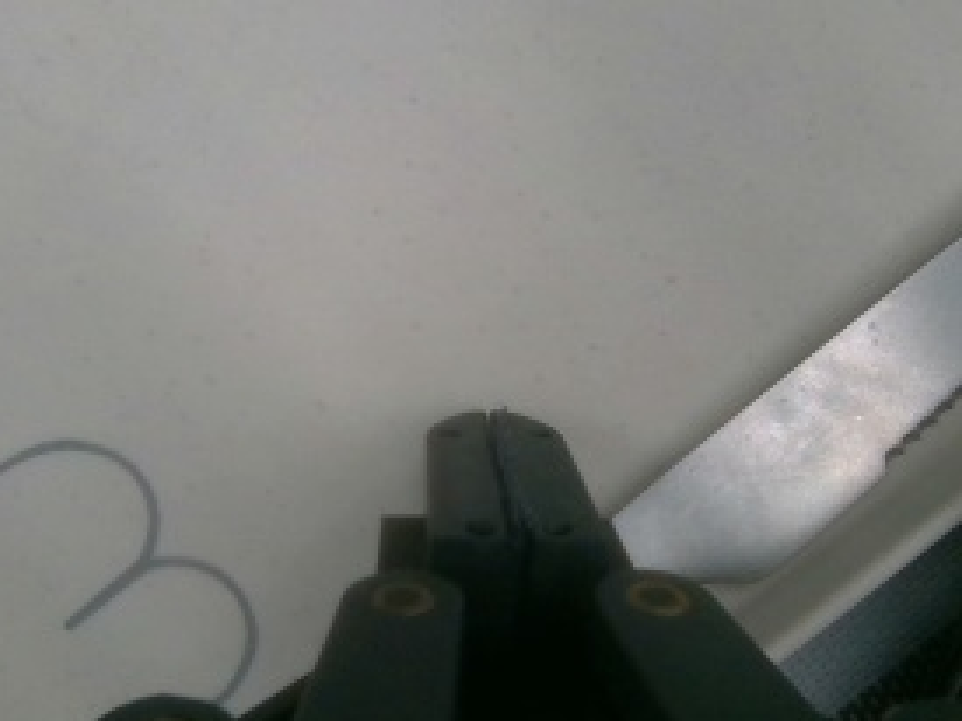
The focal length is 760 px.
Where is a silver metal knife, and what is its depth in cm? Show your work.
Location: (725, 516)
Edge pixels: (880, 303), (957, 398)
Apparent size = sqrt((957 - 880)^2 + (398 - 303)^2) = 122 px
True size: about 1.7 cm
Depth = focal length * true size / apparent size = 760 * 1.7 / 122 = 10.6 cm
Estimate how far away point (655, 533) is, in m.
0.108
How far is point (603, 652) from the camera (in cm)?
6.7
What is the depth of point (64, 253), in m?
0.111
